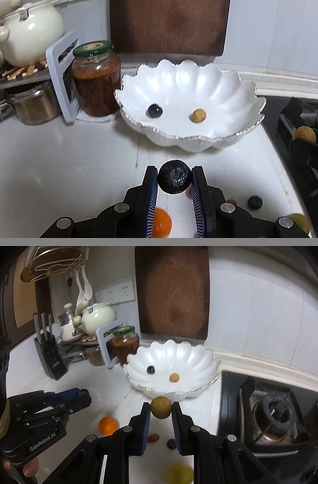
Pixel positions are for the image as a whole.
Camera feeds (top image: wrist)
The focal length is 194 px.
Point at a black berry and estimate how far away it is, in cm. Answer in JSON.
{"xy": [175, 176], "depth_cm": 11.6}
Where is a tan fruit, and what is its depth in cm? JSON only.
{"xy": [304, 134], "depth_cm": 13.7}
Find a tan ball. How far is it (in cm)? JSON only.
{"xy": [197, 115], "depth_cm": 36.6}
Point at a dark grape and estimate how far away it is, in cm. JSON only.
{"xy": [154, 111], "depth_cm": 37.1}
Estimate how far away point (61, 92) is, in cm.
30.7
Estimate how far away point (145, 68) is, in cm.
43.0
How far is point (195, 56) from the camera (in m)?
0.476
